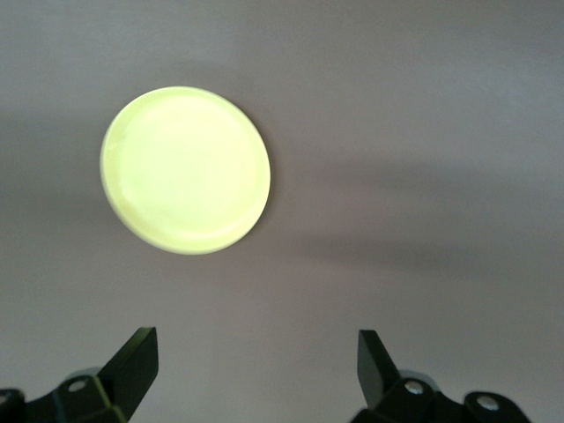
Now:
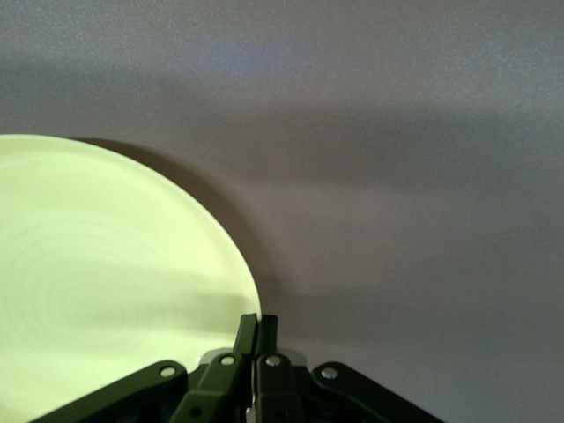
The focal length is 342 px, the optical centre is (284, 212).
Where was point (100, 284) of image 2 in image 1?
[203, 150]
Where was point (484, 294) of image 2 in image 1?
[373, 160]
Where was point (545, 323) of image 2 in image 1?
[403, 176]
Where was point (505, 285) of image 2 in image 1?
[382, 155]
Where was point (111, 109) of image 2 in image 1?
[216, 72]
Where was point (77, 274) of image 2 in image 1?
[194, 145]
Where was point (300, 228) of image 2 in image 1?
[291, 126]
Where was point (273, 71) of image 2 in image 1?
[281, 58]
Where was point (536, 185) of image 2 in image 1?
[390, 108]
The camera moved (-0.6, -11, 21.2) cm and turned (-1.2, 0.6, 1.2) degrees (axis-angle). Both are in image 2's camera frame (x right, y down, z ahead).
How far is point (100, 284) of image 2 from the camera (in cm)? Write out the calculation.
Same point in image 1: (203, 150)
Lens distortion: small
Corrected for the turn = (203, 150) rotated by (1.2, -0.6, -1.2) degrees = (198, 144)
Parallax in y = 144 - 284 = -140 px
Pixels from centre = 144 - 212 = -68 px
Depth = (focal length * move down - pixels from centre * move ahead) / parallax = (342 * (-11) - (-68) * 21.2) / (-140) = (-3762 - (-1441.6)) / (-140) = -2320.4 / (-140) = 16.6 cm
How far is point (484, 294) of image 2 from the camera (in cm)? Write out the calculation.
Same point in image 1: (373, 160)
Lens distortion: small
Corrected for the turn = (373, 160) rotated by (1.2, -0.6, -1.2) degrees = (368, 151)
Parallax in y = 151 - 294 = -143 px
Pixels from centre = 151 - 212 = -61 px
Depth = (focal length * move down - pixels from centre * move ahead) / parallax = (342 * (-11) - (-61) * 21.2) / (-143) = (-3762 - (-1293.2)) / (-143) = -2468.8 / (-143) = 17.3 cm
